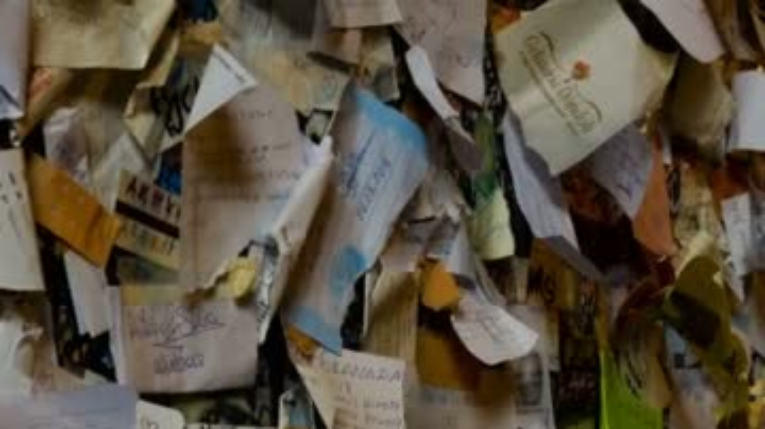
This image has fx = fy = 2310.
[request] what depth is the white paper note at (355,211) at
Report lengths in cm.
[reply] Roughly 105 cm.
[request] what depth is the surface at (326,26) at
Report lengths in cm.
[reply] Roughly 103 cm.
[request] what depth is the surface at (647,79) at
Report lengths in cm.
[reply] Roughly 120 cm.
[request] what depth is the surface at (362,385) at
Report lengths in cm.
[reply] Roughly 104 cm.
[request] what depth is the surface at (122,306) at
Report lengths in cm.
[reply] Roughly 95 cm.
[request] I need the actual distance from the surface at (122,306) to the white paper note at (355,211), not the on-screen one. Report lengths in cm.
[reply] Roughly 15 cm.
